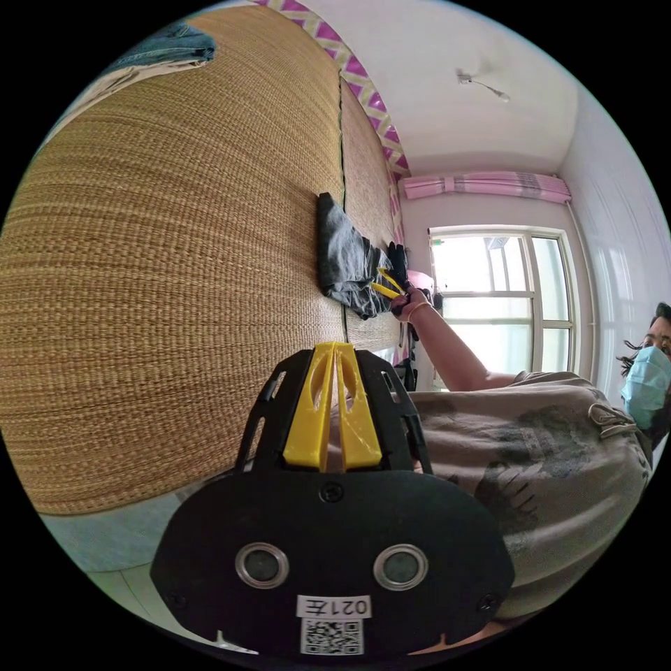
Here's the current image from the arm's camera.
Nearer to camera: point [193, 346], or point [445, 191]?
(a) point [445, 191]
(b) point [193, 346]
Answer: (b) point [193, 346]
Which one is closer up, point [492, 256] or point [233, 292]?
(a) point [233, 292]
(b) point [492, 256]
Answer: (a) point [233, 292]
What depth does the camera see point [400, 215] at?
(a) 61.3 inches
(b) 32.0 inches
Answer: (a) 61.3 inches
